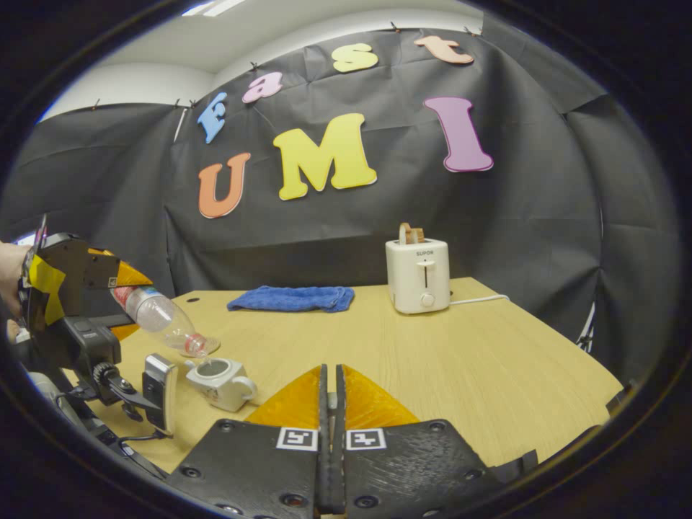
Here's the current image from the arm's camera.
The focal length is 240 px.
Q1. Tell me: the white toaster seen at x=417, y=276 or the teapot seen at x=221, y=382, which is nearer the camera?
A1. the teapot

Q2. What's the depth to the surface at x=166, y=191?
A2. 927 millimeters

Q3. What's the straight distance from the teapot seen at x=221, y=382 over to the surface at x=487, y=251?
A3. 711 millimeters

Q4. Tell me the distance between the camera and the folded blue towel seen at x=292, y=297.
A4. 623 millimeters

